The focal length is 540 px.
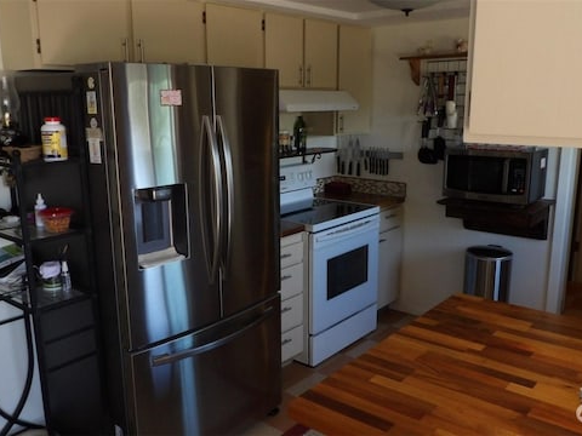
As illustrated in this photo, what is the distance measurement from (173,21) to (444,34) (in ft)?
6.54

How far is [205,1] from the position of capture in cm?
279

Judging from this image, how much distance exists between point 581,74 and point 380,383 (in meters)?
0.87

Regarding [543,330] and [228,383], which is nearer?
[543,330]

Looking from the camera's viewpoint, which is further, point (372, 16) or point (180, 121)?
point (372, 16)

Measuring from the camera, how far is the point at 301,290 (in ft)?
10.7

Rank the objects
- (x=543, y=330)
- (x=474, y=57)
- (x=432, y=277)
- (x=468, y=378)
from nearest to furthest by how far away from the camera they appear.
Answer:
(x=474, y=57) < (x=468, y=378) < (x=543, y=330) < (x=432, y=277)

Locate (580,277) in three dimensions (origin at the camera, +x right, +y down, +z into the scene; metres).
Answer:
(2.72, 0.57, 5.12)

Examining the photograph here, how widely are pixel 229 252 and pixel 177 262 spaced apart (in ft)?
0.90

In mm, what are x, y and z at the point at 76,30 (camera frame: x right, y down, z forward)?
(-900, -787, 2256)

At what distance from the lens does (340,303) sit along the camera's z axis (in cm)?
349

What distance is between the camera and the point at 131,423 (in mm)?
2257

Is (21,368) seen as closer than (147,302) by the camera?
No

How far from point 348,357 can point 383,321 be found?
27.7 inches

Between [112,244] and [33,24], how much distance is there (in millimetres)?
929

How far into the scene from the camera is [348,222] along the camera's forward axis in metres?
3.46

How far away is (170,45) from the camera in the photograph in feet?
8.63

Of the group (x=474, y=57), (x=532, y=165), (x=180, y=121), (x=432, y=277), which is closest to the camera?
(x=474, y=57)

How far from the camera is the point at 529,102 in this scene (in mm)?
1178

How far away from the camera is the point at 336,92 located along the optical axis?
3762mm

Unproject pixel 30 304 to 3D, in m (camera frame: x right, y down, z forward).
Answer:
(-1.02, 0.34, 2.10)

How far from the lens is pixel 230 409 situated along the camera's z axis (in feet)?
8.56

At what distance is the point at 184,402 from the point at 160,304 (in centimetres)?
49
